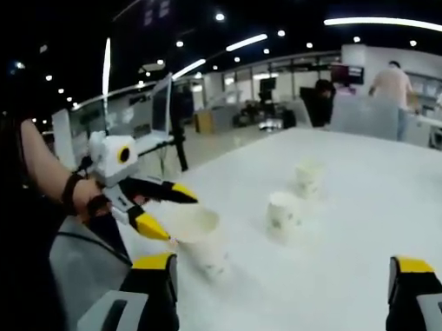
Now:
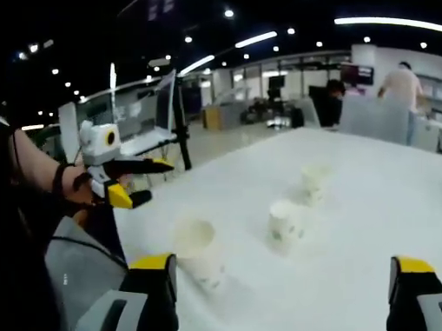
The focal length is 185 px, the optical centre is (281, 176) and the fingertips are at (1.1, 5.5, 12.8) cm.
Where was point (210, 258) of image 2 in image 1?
[214, 245]
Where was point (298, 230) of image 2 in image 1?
[296, 219]
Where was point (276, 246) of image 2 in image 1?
[275, 234]
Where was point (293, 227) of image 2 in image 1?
[291, 214]
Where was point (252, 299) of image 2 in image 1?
[253, 287]
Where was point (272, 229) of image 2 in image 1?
[271, 218]
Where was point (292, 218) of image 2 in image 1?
[289, 207]
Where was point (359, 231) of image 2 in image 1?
[354, 221]
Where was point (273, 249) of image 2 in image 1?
[272, 239]
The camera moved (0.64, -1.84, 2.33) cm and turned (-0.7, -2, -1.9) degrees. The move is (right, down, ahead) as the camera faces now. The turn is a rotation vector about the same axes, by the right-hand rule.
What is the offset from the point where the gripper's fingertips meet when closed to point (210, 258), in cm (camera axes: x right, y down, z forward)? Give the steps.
Same point in image 1: (214, 245)
Lens distortion: too large to triangulate
Depth by eye ~ 19.5 cm
Right of the camera ~ -8.4 cm
Down from the camera ~ 9.8 cm
Offset = (right, down, depth) - fingertips = (-8.4, 9.8, 19.5) - (1.1, 5.5, 12.8) = (-9.5, 4.3, 6.7) cm
Is that point where the fingertips would close? no
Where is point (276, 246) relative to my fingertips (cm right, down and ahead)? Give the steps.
Same point in image 1: (275, 234)
Lens distortion: too large to triangulate
Depth by eye ~ 30.8 cm
Right of the camera ~ -0.8 cm
Down from the camera ~ 12.1 cm
Offset = (right, down, depth) - fingertips = (-0.8, 12.1, 30.8) - (1.1, 5.5, 12.8) = (-1.9, 6.6, 18.0) cm
Is that point where the fingertips would close? no
